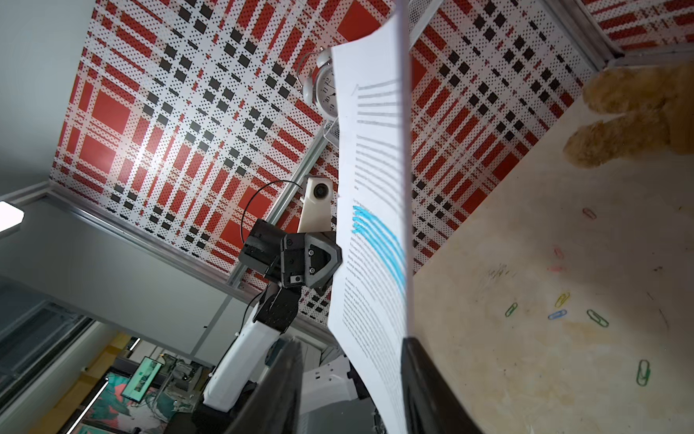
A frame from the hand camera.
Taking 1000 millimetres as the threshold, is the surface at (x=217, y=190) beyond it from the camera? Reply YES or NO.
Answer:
NO
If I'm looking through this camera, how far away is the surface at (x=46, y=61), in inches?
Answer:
About 21.6 inches
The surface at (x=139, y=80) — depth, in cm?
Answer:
About 59.3 centimetres
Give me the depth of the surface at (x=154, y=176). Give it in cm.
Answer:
About 68.9 centimetres
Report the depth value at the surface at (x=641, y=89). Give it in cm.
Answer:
About 37.5 centimetres
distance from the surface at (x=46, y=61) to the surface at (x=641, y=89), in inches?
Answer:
About 42.5 inches
